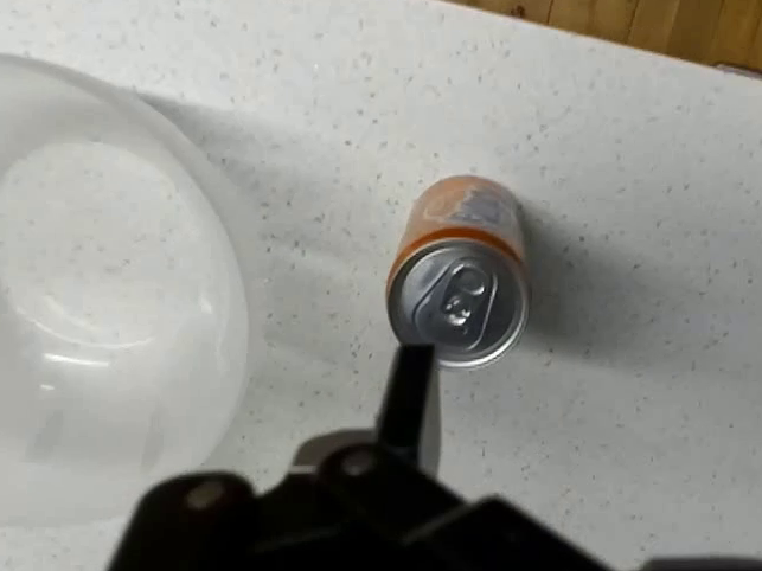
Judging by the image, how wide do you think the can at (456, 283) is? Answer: around 5.0 cm
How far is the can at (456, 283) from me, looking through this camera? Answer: around 32.1 cm
